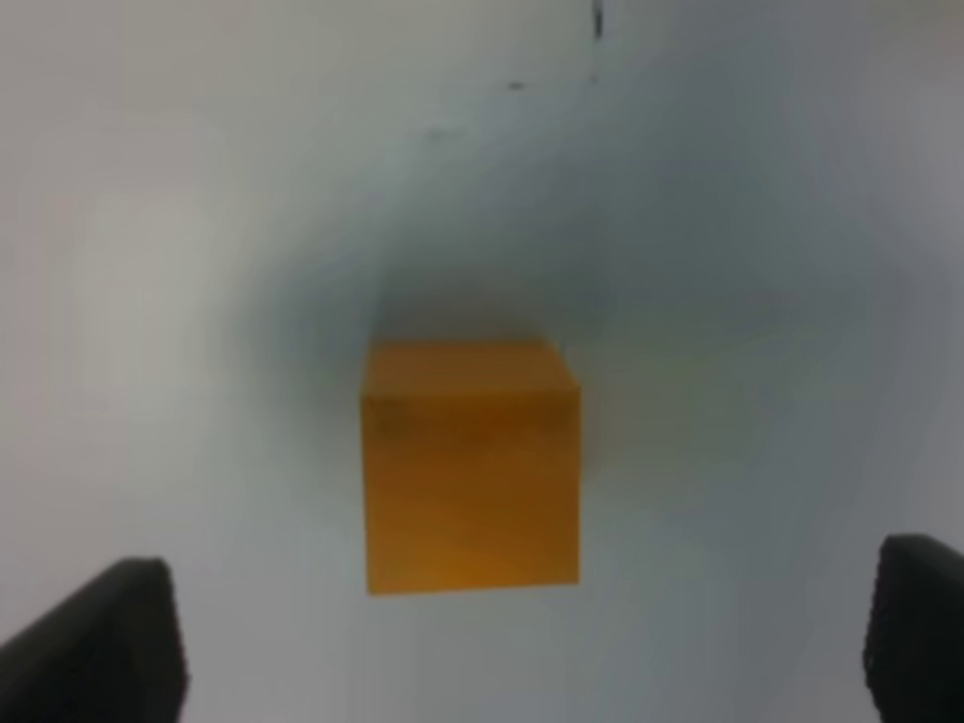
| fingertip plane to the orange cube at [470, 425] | 1.9 in. |
